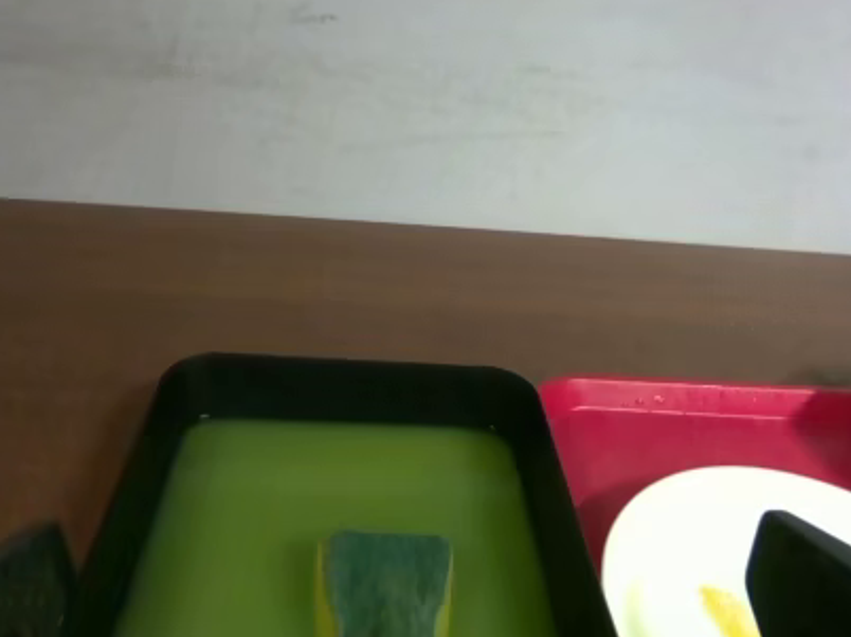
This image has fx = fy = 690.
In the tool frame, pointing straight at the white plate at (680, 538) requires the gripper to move down.
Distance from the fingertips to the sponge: 17.7 cm.
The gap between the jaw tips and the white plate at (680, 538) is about 26.4 cm.
